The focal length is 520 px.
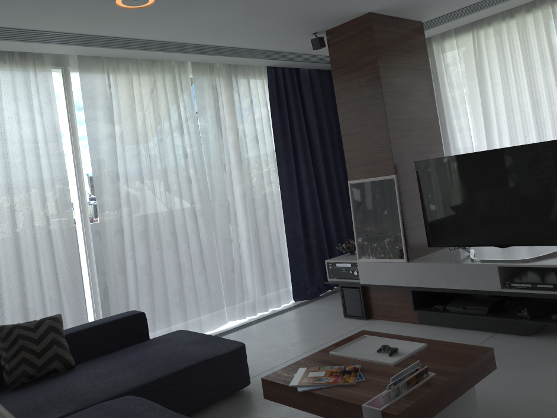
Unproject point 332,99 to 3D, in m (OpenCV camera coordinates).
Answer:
(0.67, -1.34, 6.34)

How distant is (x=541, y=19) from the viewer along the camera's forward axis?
15.2 feet

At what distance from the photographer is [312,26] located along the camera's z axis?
432 cm

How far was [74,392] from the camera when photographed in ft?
9.42

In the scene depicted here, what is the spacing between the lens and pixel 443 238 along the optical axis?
415cm

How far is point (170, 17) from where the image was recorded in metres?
3.61

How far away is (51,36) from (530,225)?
362 centimetres

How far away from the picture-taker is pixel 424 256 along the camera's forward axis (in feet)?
14.3

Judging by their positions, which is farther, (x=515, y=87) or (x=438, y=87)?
(x=438, y=87)

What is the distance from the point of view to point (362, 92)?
4326mm

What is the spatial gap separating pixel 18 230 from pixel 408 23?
11.9 feet

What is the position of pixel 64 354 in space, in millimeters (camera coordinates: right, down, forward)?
(-1309, 889, 3291)

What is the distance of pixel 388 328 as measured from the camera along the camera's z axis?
14.1 ft

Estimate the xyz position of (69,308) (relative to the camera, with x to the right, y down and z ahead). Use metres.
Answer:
(-1.64, 0.77, 4.17)

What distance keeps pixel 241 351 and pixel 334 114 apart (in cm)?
371

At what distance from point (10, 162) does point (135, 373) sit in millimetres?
1951

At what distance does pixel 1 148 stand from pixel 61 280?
1102 mm

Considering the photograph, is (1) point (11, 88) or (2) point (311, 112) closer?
(1) point (11, 88)

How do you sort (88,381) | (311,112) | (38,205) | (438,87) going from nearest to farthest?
(88,381)
(38,205)
(438,87)
(311,112)

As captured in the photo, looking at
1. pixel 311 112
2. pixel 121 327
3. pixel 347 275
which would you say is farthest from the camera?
pixel 311 112

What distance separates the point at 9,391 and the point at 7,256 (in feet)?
3.79

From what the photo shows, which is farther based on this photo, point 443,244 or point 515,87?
point 515,87

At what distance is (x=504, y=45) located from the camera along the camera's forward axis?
16.0 feet
